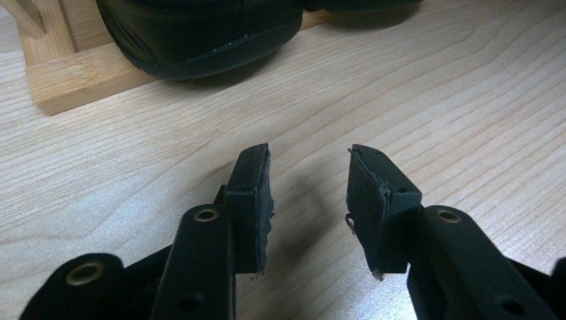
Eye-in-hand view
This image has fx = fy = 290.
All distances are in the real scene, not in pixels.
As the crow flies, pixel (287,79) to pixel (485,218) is 107 millimeters.
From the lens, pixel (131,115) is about 129 millimeters away.
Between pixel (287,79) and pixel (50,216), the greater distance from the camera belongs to pixel (287,79).
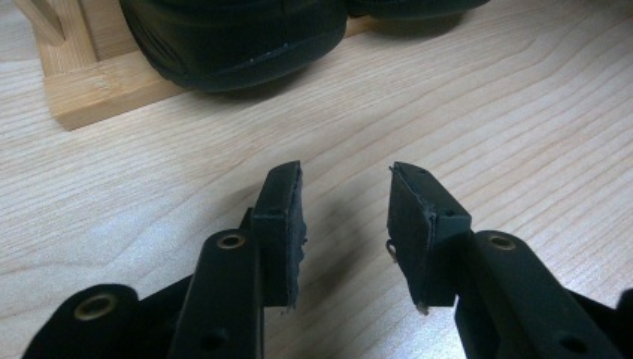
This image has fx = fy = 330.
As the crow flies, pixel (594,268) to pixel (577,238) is 12 millimeters.
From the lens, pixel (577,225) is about 127 millimeters away.
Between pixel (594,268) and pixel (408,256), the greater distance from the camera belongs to pixel (594,268).
